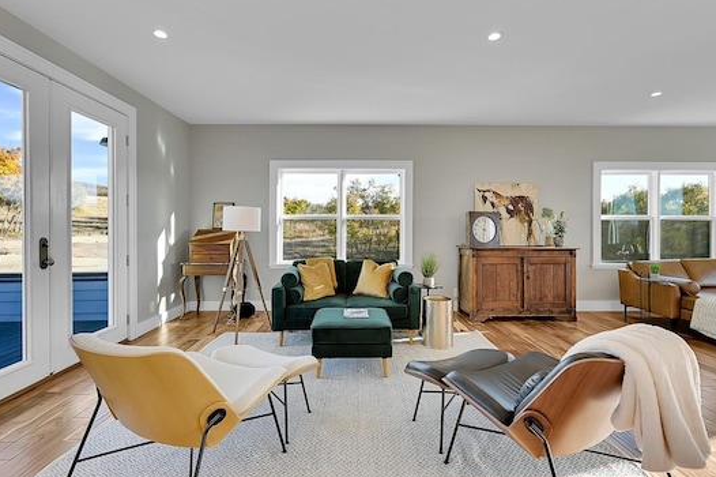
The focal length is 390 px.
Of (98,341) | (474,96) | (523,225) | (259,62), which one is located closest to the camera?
(98,341)

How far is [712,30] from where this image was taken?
2.84m

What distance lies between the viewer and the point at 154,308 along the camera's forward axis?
4651 millimetres

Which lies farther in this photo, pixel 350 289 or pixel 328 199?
pixel 328 199

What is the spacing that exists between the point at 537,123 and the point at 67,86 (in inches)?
213

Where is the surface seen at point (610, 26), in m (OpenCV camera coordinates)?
(1.82, -1.52, 2.79)

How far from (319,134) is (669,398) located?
4.98m

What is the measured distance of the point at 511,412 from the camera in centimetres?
167

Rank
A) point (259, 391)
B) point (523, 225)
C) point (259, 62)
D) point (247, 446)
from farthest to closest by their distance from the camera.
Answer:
point (523, 225) → point (259, 62) → point (247, 446) → point (259, 391)

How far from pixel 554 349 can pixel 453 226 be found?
2.24 m

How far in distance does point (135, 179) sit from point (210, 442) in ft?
11.3

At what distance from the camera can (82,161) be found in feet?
11.4

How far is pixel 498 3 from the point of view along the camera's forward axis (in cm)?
249

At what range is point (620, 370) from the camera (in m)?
1.43

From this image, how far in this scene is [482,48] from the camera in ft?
10.3

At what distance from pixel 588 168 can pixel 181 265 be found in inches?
230

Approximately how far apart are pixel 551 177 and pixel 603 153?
2.66ft

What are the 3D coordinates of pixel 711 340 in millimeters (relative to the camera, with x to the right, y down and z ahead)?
(3794, 1086, 4255)

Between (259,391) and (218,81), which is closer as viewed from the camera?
(259,391)

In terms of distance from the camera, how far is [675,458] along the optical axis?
133cm

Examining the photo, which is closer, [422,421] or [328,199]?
[422,421]

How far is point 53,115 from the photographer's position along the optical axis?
3093 mm

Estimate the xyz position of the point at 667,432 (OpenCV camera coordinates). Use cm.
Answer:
(104, 65, 134)
